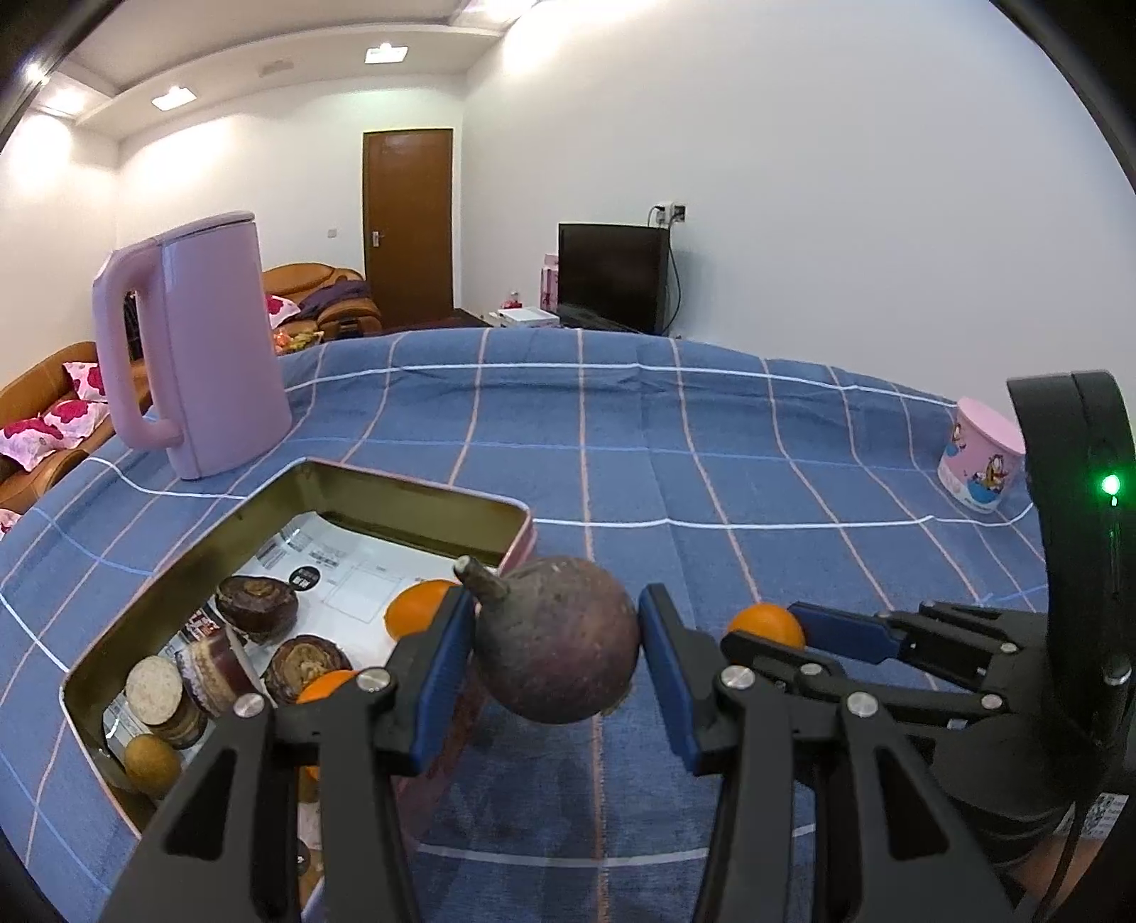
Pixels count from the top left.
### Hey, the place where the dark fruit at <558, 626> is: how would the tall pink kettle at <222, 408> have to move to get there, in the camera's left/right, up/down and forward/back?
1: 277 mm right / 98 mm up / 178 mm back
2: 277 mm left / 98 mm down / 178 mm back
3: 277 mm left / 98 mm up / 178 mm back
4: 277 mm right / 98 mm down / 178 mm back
4: 277 mm right / 98 mm down / 178 mm back

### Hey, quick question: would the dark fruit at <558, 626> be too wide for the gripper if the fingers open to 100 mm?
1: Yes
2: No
2: No

